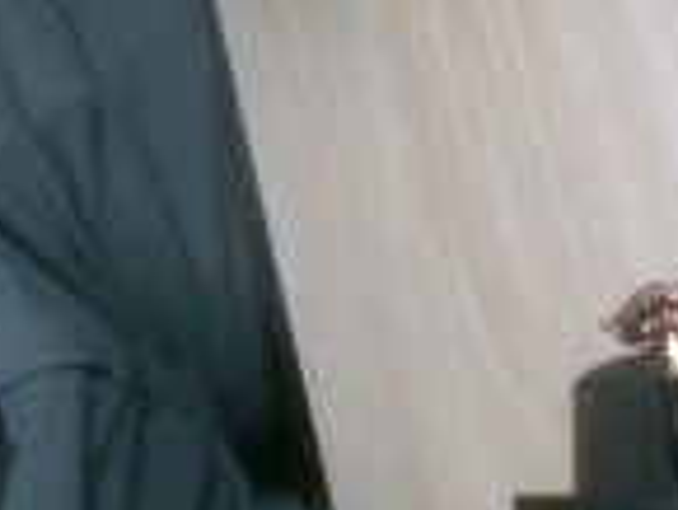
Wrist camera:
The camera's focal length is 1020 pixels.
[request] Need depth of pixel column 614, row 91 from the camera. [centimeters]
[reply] 27.1 cm
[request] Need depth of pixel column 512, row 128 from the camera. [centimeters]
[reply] 27.5 cm
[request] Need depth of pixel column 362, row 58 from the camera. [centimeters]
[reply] 29.4 cm
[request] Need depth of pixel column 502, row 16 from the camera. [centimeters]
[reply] 28.8 cm
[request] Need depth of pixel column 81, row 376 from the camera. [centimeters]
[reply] 30.5 cm
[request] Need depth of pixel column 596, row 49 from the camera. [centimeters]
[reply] 27.7 cm
